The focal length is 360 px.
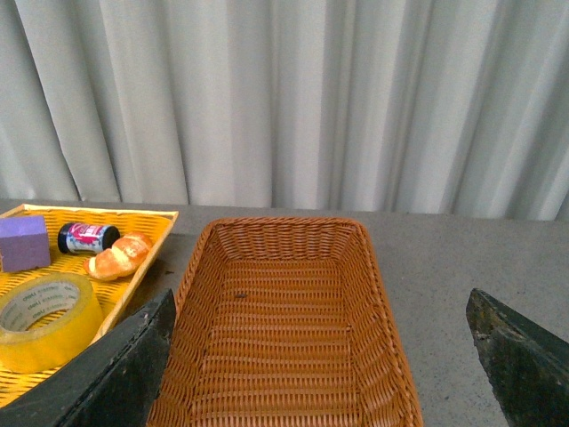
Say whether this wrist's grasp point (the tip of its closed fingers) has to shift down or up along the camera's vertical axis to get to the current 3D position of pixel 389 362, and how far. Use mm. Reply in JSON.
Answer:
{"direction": "down", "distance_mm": 117}

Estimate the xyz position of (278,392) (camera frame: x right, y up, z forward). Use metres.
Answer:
(-0.006, -0.177, 0.358)

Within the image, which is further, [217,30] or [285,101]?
[285,101]

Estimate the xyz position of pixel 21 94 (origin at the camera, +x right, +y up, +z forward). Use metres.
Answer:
(-0.464, 0.217, 0.618)

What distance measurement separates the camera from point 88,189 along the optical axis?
0.72m

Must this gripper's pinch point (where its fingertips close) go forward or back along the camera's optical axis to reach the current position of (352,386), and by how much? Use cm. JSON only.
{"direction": "forward", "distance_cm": 26.3}

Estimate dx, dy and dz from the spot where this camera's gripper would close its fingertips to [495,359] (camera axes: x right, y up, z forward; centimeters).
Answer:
(4.5, -1.3, -1.3)

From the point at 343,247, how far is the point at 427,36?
385mm

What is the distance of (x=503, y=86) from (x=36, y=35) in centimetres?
78.1

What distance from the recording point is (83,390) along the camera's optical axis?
0.06 m

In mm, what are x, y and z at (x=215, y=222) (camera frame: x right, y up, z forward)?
(-106, -7, 542)

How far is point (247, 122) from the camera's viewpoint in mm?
637

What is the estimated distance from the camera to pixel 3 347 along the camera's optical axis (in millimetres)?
361

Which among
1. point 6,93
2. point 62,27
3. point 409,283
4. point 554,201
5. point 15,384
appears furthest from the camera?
point 554,201

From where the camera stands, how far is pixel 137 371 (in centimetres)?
7.0

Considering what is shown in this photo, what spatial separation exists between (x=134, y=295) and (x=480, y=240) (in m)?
0.58

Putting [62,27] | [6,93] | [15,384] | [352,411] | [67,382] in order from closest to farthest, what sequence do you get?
[67,382]
[352,411]
[15,384]
[62,27]
[6,93]

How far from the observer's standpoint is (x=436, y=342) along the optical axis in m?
0.43

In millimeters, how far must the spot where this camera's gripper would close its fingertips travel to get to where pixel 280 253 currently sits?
453

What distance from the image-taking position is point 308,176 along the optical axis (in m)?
0.70

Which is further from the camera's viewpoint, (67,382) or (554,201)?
(554,201)

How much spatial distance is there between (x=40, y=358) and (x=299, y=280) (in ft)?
1.04

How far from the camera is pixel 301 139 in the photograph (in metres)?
0.66

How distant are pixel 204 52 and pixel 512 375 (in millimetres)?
620

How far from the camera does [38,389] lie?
6.5 centimetres

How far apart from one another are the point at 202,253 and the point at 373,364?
256 mm

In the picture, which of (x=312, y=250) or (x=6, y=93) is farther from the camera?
(x=6, y=93)
